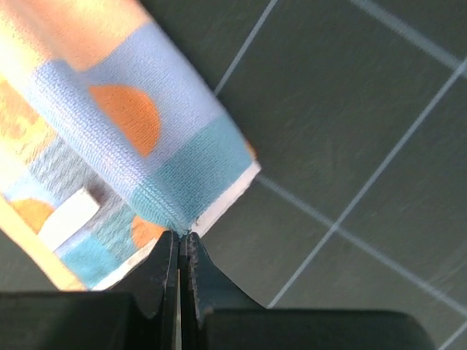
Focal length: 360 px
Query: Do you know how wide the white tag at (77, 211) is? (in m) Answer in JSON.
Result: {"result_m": 0.018}
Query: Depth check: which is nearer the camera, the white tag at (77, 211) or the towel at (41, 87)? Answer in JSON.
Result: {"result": "towel"}
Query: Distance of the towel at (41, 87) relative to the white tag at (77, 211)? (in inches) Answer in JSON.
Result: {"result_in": 3.6}
